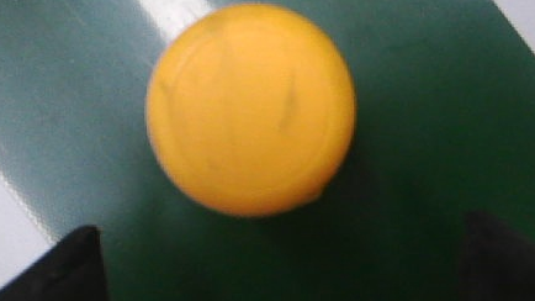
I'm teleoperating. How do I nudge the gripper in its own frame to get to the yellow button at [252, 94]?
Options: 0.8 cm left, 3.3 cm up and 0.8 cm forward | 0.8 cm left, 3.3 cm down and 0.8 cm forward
0.8 cm left, 3.3 cm up and 0.8 cm forward
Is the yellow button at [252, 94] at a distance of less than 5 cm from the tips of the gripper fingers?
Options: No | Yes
Yes
